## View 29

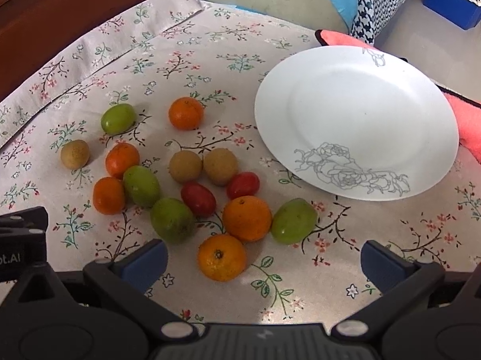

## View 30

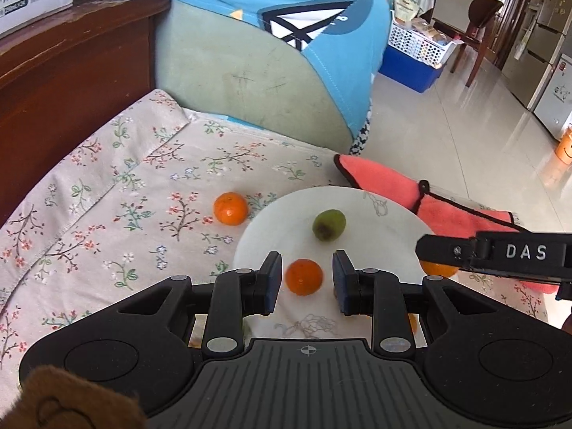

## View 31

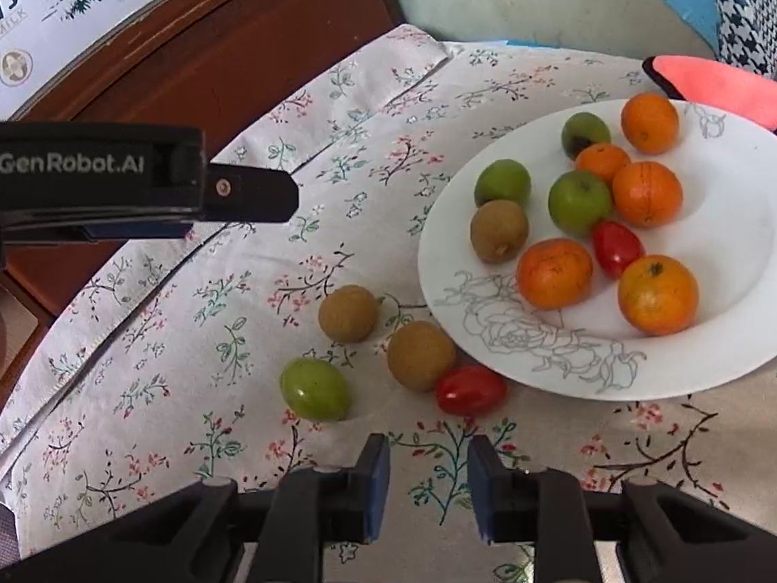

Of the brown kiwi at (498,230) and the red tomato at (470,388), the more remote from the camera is the brown kiwi.
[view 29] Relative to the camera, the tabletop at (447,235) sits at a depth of 21.7 cm.
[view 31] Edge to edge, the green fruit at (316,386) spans 3.2 cm.
